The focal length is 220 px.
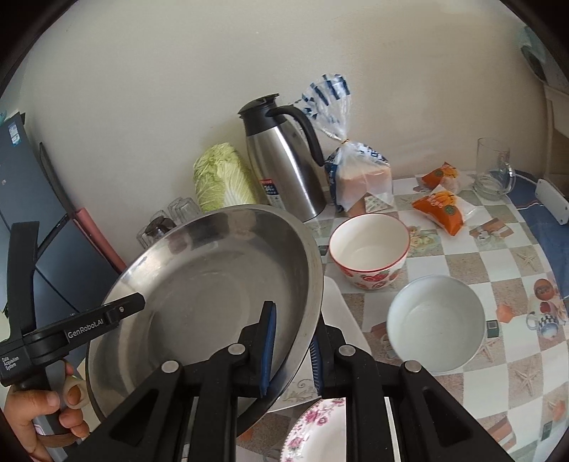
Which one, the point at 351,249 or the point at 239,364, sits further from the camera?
the point at 351,249

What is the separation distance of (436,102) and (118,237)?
159.6cm

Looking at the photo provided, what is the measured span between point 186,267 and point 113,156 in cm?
85.8

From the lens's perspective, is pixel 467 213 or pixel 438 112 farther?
pixel 438 112

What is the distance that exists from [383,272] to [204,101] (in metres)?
0.580

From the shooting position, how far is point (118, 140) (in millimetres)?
577

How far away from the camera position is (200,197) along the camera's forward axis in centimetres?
46.5

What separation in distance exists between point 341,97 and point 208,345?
38.9cm

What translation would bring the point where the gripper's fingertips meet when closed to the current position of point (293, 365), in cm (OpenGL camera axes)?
(0.1, -1.4, 4.2)

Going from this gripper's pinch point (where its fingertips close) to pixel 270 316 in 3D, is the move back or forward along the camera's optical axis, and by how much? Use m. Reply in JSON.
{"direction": "back", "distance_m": 0.027}

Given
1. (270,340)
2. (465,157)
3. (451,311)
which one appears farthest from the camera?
(465,157)

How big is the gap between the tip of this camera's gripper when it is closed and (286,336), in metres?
0.018

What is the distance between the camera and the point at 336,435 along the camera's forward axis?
0.544ft

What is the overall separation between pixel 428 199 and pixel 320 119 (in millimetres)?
238

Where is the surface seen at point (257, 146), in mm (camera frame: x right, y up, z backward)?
(-61, 203, -391)

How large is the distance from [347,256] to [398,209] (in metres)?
0.160

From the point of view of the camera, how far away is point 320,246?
397 mm

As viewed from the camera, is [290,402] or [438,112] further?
[438,112]

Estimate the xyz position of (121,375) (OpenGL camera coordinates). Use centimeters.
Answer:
(-15.4, -11.5, -13.0)

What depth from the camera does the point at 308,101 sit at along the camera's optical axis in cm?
33.2

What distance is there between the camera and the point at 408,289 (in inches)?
8.44

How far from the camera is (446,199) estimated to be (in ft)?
0.977

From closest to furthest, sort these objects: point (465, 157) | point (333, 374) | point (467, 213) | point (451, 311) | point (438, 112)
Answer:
point (333, 374) < point (451, 311) < point (467, 213) < point (438, 112) < point (465, 157)

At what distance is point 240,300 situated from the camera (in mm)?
170

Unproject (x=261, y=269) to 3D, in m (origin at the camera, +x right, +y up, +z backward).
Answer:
(-0.023, -0.016, -0.184)

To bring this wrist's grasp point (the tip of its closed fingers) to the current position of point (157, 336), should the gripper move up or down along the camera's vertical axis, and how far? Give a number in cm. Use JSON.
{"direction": "down", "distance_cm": 4.6}

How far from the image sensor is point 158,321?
0.182 meters
